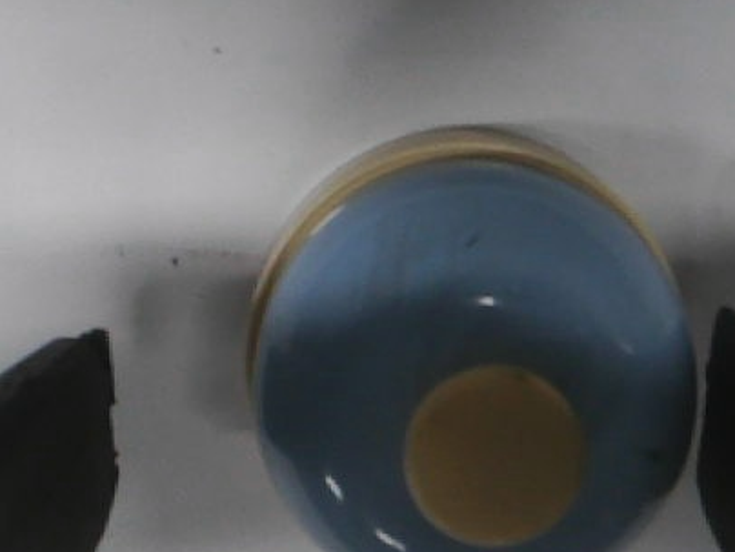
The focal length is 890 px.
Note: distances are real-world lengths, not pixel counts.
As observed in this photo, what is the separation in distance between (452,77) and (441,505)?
2.64 inches

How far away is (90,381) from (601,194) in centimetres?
7.8

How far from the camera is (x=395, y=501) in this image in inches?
4.30

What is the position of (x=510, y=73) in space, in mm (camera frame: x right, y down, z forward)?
(23, -32, 139)

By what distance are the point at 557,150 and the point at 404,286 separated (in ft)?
0.164

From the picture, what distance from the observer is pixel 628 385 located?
107mm

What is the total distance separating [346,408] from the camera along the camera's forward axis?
0.107m

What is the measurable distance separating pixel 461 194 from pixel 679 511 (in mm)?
80

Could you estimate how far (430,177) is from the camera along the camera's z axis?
0.110 m

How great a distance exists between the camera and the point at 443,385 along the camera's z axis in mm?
102

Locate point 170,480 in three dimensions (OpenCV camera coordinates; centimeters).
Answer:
(-3.3, 3.3, 15.4)

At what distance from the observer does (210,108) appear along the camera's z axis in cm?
14.1

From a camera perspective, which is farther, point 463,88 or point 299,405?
point 463,88

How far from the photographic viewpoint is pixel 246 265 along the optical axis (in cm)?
14.6

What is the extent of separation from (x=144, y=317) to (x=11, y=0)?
0.175ft

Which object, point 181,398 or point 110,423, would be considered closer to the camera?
point 110,423

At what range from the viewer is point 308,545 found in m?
0.157

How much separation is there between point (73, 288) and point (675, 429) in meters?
0.094

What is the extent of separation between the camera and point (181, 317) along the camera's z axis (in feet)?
0.486

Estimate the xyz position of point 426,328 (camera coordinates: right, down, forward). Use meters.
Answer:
(0.007, 0.006, 0.104)
